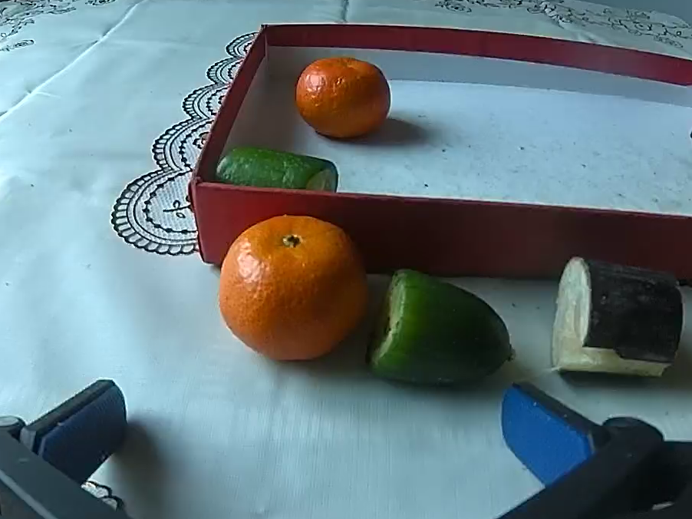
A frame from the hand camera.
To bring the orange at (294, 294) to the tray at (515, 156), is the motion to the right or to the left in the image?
right
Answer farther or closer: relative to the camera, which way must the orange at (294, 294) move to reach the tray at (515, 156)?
farther
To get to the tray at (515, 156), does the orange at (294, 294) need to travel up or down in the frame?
up
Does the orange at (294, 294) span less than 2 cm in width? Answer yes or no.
no
